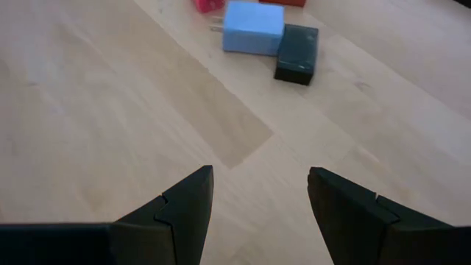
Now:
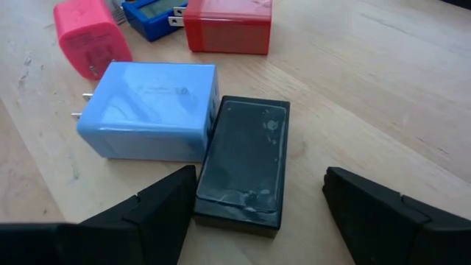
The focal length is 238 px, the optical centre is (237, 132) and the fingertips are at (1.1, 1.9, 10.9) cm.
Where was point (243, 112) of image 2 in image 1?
[299, 31]
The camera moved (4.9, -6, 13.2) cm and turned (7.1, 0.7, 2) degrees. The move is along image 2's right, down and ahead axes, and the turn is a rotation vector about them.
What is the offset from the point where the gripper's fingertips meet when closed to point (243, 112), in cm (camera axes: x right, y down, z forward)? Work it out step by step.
In image 1: (299, 31)
Lens distortion: small
Without the rotation = (299, 31) rotated by (-7.1, -0.7, -2) degrees = (290, 63)
Shift in y = 63 - 112 = -49 px
Pixels from centre = 63 - 132 = -69 px
Depth = (focal length · move down - pixels from centre · move ahead) / shift = (238 · (-6) - (-69) · 13.2) / (-49) = (-1428 - (-910.8)) / (-49) = -517.2 / (-49) = 10.6 cm
Right of the camera = (x - centre x) · depth / focal length = (243 - 237) · 10.6 / 238 = 0.3 cm
Down from the camera = (y - centre y) · depth / focal length = (112 - 132) · 10.6 / 238 = -0.9 cm
Offset = (right, down, depth) - fingertips = (0.3, -0.9, 10.6) - (1.1, 1.9, 10.9) = (-0.8, -2.8, -0.3) cm
Would the fingertips close on that exact spot? no
